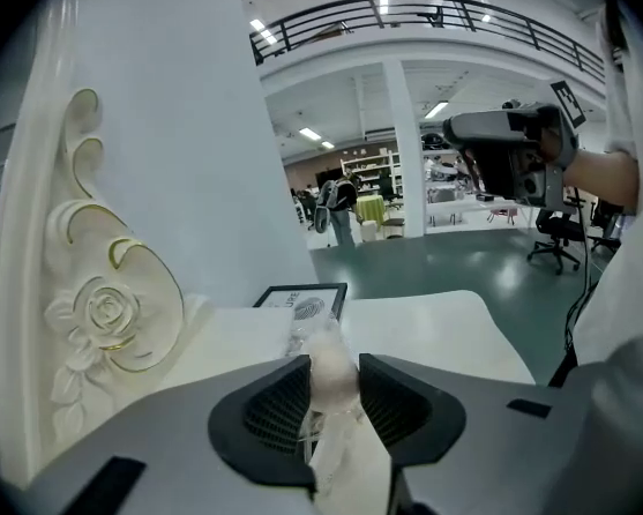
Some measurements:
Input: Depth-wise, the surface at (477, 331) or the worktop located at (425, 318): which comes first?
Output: The surface at (477, 331).
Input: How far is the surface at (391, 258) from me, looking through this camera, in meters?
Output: 1.864 m.
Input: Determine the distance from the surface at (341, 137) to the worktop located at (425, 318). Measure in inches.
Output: 178.8 in.
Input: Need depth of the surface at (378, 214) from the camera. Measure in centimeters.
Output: 296.2 cm.
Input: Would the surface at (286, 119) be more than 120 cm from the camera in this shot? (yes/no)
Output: Yes.
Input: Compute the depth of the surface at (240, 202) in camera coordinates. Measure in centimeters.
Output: 39.0 cm.
